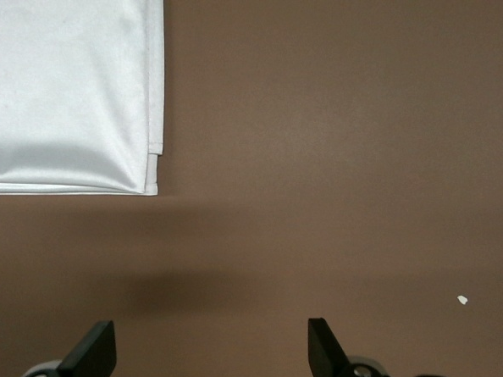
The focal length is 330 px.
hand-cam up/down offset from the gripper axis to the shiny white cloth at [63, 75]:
16.1 cm up
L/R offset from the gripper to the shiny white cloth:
14.3 cm to the left
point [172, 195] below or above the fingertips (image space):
above
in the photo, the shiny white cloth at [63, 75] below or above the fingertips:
above
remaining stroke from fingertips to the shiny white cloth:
15.5 cm
